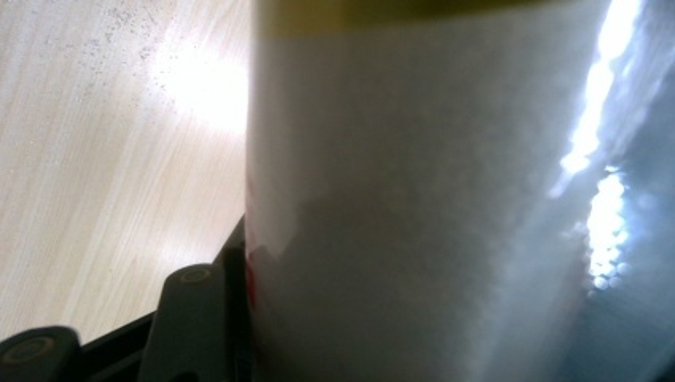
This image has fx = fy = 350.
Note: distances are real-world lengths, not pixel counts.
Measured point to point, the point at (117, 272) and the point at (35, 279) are 10 cm apart.
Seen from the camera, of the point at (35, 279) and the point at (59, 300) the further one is the point at (59, 300).
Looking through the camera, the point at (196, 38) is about 26 cm away.
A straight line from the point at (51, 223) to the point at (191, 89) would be 14 cm long.
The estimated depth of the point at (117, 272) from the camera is 31 cm.
